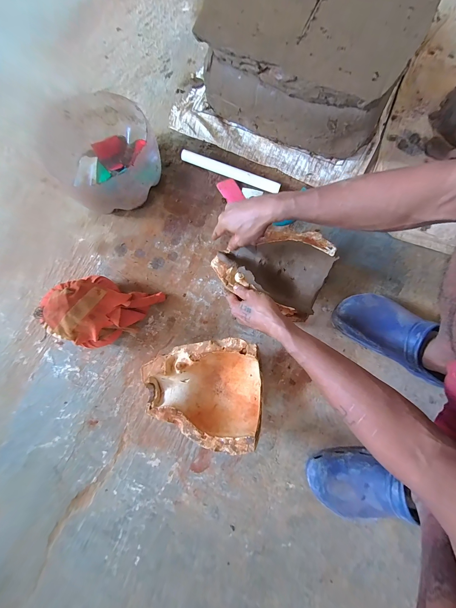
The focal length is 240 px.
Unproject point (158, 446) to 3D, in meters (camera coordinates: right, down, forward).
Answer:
(-0.144, 0.298, 0.495)

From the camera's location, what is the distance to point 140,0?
29.08 inches

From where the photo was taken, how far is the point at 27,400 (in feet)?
1.68

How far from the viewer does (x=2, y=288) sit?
56.6 cm

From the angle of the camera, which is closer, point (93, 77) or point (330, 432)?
point (330, 432)

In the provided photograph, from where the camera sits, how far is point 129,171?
481 millimetres

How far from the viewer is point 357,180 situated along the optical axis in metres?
0.32

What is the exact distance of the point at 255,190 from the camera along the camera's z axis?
590 millimetres

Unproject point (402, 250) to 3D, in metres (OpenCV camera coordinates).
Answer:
(0.404, -0.123, 0.550)

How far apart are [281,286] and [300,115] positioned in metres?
0.37

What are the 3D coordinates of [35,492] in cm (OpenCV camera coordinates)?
(-38.2, 37.5, 47.0)

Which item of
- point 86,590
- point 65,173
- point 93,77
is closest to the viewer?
point 86,590

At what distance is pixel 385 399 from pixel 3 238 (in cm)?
86.7

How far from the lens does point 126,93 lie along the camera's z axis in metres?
0.66

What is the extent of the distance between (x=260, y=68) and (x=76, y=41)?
24.10 inches

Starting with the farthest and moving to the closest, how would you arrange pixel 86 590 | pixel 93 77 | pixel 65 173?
pixel 93 77
pixel 65 173
pixel 86 590

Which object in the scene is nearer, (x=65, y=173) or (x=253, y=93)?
(x=253, y=93)

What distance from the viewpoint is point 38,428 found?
49.9cm

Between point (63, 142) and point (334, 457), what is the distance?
36.15 inches

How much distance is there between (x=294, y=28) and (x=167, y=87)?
0.38 metres

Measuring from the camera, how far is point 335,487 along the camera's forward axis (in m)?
0.42

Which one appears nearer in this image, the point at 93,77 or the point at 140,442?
the point at 140,442

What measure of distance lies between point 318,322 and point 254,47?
0.56m
